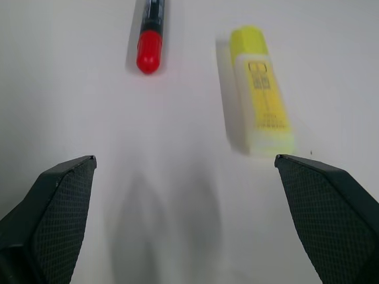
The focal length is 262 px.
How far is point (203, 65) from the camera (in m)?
0.213
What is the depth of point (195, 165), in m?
0.159
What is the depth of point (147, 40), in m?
0.192
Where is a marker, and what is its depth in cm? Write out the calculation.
Location: (152, 28)
Endpoints: (140, 30), (162, 31)
Size in pixels = √((162 − 140)² + (31 − 30)²) = 22 px
Physical size ≈ 1.7 cm
Depth = focal length × physical size / size in pixels = 262 × 1.7 / 22 = 20.2 cm
